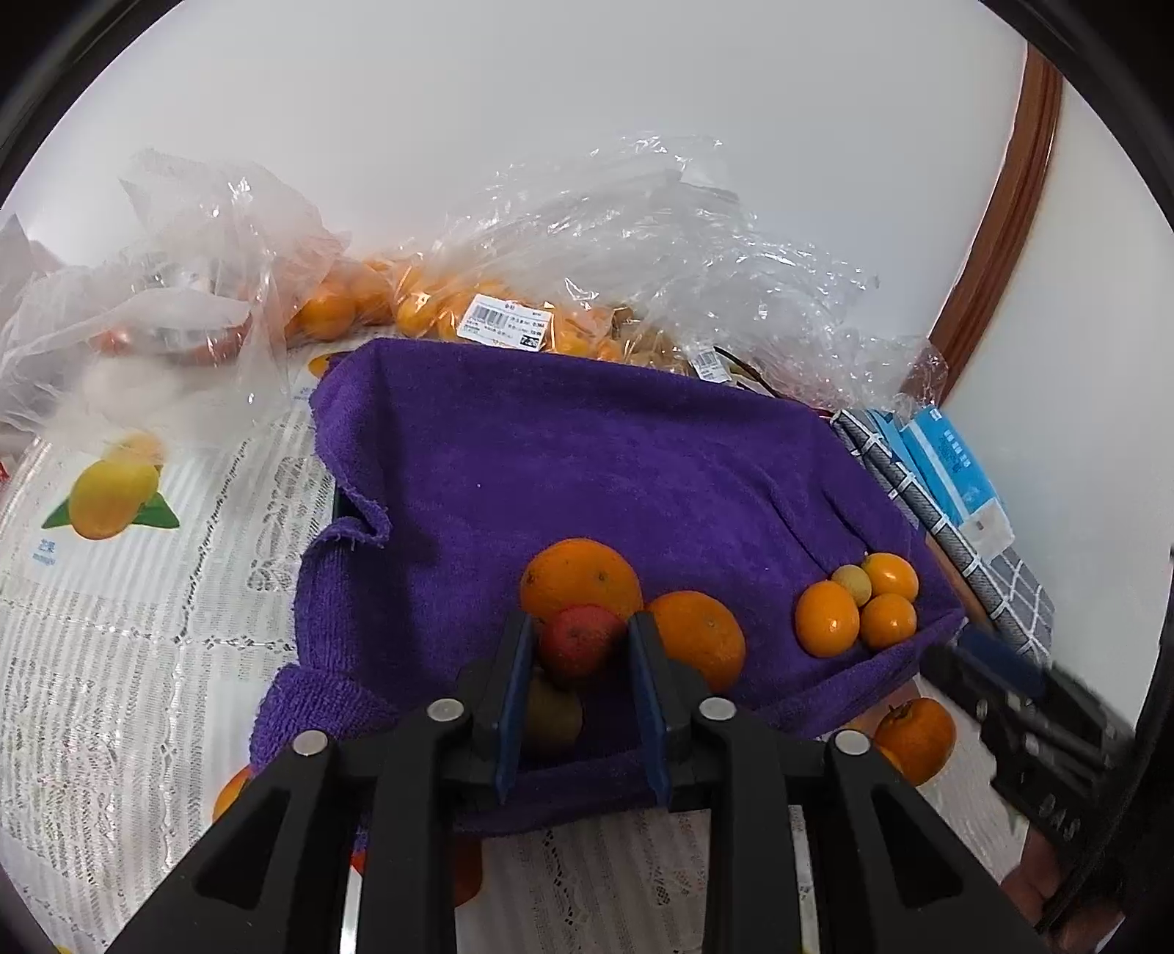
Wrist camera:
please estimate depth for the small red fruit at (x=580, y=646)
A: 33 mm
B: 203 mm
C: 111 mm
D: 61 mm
C
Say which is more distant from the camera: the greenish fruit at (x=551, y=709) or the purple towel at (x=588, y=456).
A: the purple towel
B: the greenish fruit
A
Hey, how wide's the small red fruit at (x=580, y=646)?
22 mm.
